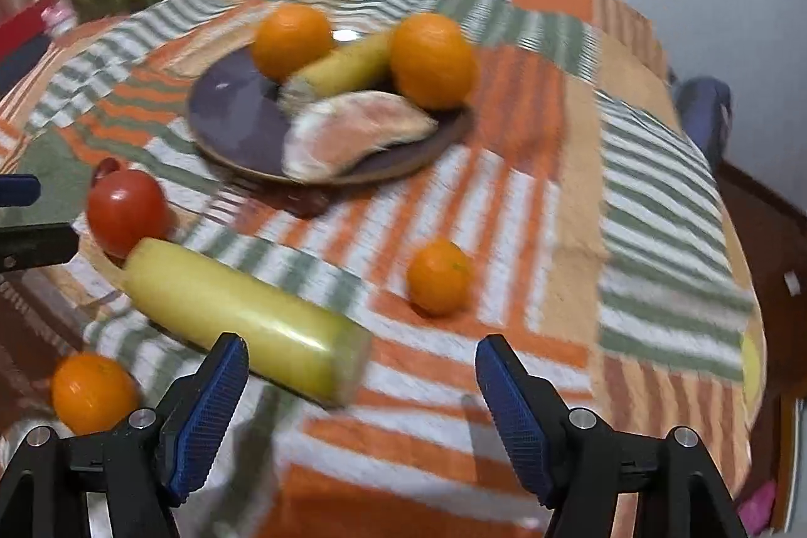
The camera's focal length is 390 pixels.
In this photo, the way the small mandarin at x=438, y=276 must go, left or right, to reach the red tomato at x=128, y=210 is left.
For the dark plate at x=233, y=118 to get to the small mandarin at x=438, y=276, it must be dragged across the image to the right.
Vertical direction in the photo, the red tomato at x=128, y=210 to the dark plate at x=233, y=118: up.
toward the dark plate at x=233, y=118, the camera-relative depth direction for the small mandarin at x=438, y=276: farther
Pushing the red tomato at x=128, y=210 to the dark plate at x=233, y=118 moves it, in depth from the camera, farther
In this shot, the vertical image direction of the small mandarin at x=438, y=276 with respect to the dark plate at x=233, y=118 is down.
